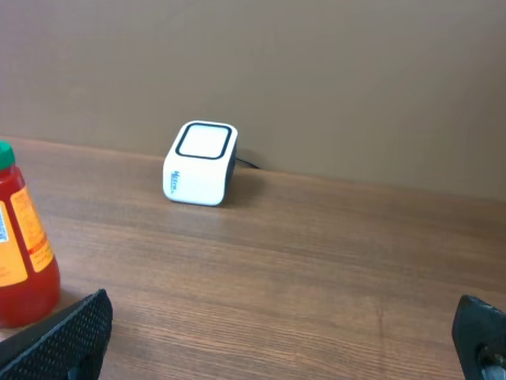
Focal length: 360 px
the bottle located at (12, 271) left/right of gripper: left
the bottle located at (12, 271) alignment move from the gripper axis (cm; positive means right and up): [-21.0, -10.5]
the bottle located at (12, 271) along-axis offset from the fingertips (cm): 14.6
